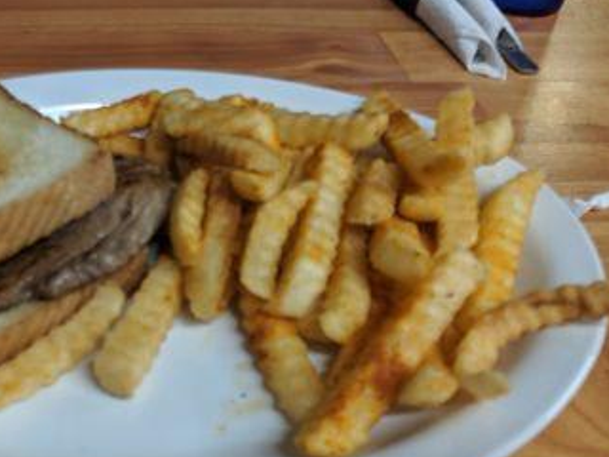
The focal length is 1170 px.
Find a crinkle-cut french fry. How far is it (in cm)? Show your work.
Location: (389, 360)
Edge pixels: (311, 456), (471, 254)
Size in the image = √((471 − 311)² + (456 − 254)²) = 258 px
Real size ≈ 7.3 cm
Distance from the camera = focal length × real size ÷ size in the image = 1170 × 7.3 ÷ 258 = 33.1 cm
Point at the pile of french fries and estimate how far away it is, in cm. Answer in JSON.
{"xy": [320, 261], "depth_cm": 35.7}
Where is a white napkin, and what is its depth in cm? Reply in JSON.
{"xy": [431, 4], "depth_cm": 57.3}
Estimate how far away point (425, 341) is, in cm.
33.4
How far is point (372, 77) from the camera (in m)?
0.54
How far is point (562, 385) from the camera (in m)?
0.33
